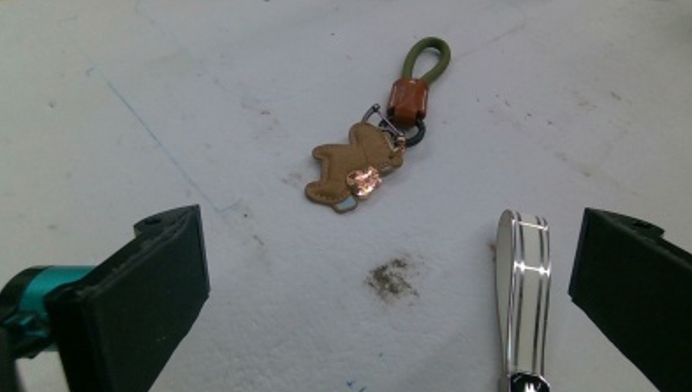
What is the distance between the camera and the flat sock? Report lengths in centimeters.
flat sock not found
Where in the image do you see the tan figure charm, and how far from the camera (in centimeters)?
x=353, y=167, 20.0 cm
